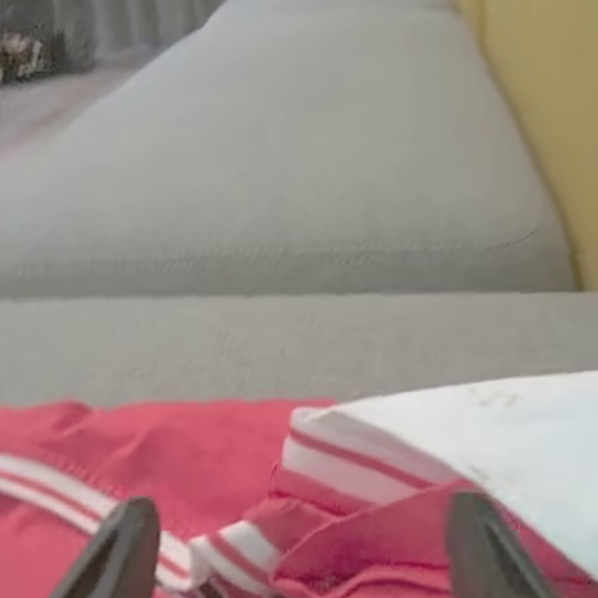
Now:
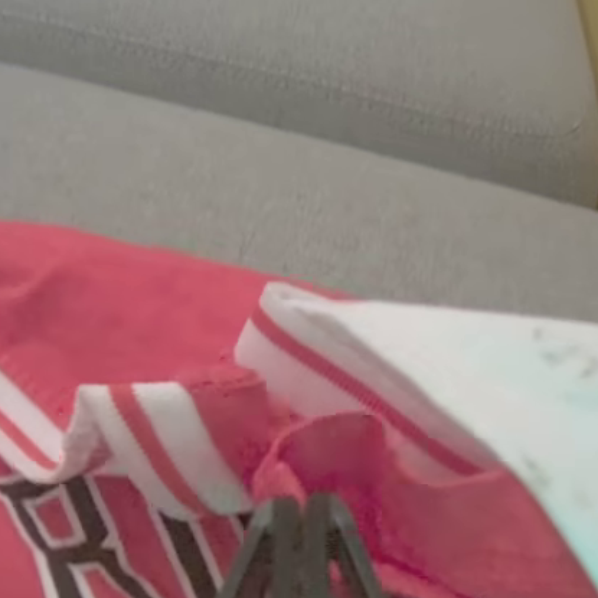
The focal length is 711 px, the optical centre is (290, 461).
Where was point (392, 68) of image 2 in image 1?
[368, 224]
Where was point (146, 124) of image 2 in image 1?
[185, 317]
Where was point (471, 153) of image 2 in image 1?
[450, 272]
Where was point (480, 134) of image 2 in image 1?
[453, 255]
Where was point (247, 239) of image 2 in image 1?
[277, 380]
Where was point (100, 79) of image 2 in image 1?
[140, 291]
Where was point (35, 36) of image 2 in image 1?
[84, 271]
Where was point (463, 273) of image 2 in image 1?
[447, 365]
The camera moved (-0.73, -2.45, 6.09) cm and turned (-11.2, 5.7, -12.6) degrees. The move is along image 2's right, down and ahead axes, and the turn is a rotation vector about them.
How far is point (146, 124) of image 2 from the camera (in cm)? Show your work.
Same point in image 1: (185, 317)
Lens distortion: small
Without the rotation = (185, 317) rotated by (11.2, -5.7, 12.6) degrees = (156, 131)
Shift in x = 156 − 146 = 10 px
Pixels from centre = 156 − 290 = -134 px
Depth = (focal length × move right − pixels from centre × move ahead) ÷ shift = (711 × (-0.73) − (-134) × 6.09) ÷ 10 = (-519.03 − (-816.06)) ÷ 10 = 297.03 ÷ 10 = 29.7 cm
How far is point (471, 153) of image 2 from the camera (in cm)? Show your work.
Same point in image 1: (450, 272)
Lens distortion: small
Without the rotation = (450, 272) rotated by (11.2, -5.7, 12.6) degrees = (440, 155)
Shift in x = 440 − 471 = -31 px
Pixels from centre = 440 − 290 = 150 px
Depth = (focal length × move right − pixels from centre × move ahead) ÷ shift = (711 × (-0.73) − 150 × 6.09) ÷ (-31) = (-519.03 − 913.5) ÷ (-31) = -1432.53 ÷ (-31) = 46.2 cm
